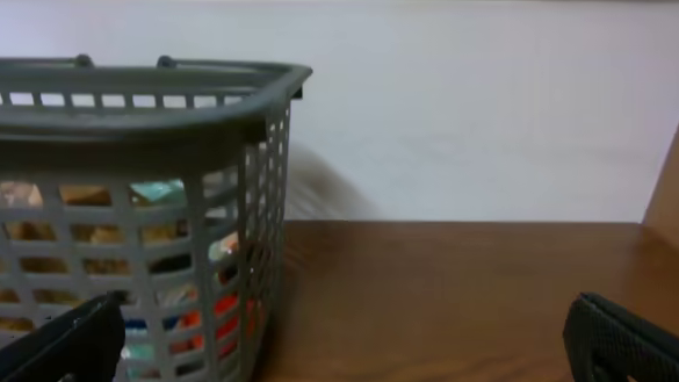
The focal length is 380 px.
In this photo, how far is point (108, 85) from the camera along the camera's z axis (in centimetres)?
41.9

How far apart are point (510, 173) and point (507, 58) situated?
0.627ft

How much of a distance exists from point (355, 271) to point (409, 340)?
0.143m

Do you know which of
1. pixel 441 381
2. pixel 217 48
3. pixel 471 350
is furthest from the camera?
pixel 217 48

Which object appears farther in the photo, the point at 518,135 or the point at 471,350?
the point at 518,135

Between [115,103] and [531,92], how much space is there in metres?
0.583

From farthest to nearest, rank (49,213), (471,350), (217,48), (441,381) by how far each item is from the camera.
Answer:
1. (217,48)
2. (471,350)
3. (441,381)
4. (49,213)

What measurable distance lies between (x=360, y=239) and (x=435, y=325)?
21.1 cm

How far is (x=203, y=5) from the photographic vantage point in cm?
54.0

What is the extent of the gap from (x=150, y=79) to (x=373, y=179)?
1.215 feet

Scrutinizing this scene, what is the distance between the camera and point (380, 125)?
612 mm

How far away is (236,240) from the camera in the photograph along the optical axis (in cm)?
24.7

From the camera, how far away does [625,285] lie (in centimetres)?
51.0

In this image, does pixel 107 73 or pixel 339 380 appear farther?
pixel 107 73

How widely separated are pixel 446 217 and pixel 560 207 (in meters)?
0.204

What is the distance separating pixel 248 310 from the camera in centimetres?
29.2

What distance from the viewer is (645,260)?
564 mm

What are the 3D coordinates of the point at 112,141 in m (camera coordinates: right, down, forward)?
(-0.093, -0.020, 0.155)

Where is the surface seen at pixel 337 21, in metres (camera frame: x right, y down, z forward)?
(-0.003, -0.247, 0.549)

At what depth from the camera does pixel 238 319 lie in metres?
0.274

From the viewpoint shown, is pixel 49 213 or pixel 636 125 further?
pixel 636 125

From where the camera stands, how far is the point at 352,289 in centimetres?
49.9

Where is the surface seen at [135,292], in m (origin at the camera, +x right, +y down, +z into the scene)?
(-0.118, 0.058, 0.217)
